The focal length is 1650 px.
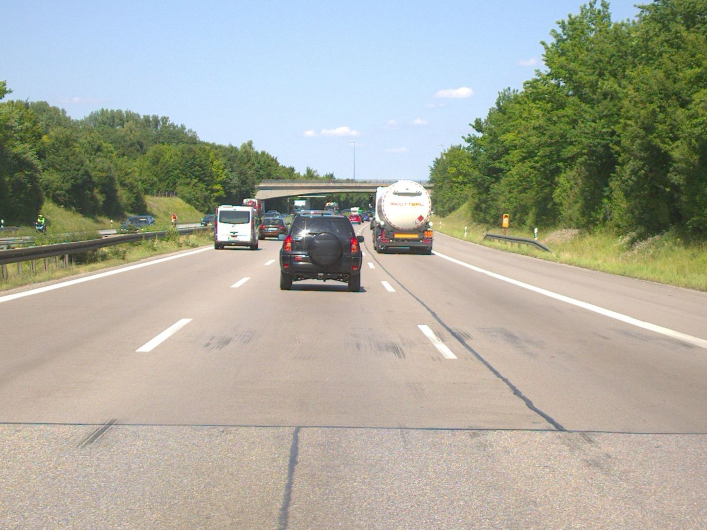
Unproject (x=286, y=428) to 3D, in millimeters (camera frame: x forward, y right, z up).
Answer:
(11773, -474, -1159)

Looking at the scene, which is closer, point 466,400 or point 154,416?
point 154,416

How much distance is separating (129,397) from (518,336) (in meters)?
9.24

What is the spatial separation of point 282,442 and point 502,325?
13.4 meters

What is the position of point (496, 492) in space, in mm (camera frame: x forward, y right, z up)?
(9121, 791, -1247)

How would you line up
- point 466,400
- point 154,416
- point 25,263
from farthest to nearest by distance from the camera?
point 25,263 > point 466,400 > point 154,416

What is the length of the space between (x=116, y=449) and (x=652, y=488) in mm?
3347

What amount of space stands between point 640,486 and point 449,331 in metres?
13.0

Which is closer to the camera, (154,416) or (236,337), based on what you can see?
(154,416)

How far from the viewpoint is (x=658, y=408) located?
44.4 ft

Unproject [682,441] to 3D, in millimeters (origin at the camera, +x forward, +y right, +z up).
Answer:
(11450, 2274, -1215)

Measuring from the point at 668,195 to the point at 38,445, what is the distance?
59759 mm

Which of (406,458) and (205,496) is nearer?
(205,496)

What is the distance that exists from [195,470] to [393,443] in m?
1.72

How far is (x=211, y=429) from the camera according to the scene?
11.5 m

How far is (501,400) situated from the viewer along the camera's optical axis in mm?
13812

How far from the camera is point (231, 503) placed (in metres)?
8.64

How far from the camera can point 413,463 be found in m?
10.1

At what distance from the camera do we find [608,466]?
10.1 metres

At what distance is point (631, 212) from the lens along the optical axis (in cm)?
7875

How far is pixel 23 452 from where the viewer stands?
33.7ft

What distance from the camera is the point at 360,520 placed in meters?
8.21

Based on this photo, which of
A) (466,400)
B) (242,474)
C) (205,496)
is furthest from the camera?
(466,400)
